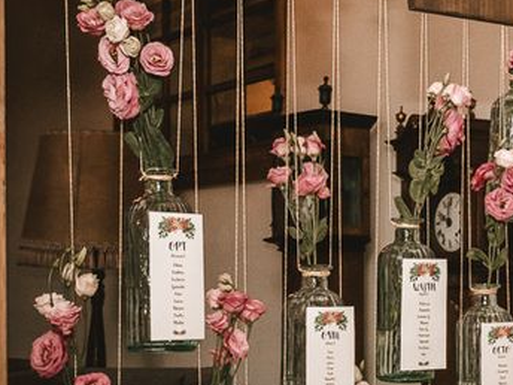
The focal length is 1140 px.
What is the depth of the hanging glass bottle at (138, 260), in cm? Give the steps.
Endpoints: (153, 169), (161, 350)
Real size ≈ 24.0 cm
Size in pixels = √((161 − 153)² + (350 − 169)²) = 181 px
Depth = focal length × real size / size in pixels = 1140 × 24.0 / 181 = 151.2 cm
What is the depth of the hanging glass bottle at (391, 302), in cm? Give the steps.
Endpoints: (405, 223), (403, 382)
Real size ≈ 23.9 cm
Size in pixels = √((405 − 403)² + (382 − 223)²) = 159 px
Depth = focal length × real size / size in pixels = 1140 × 23.9 / 159 = 171.4 cm
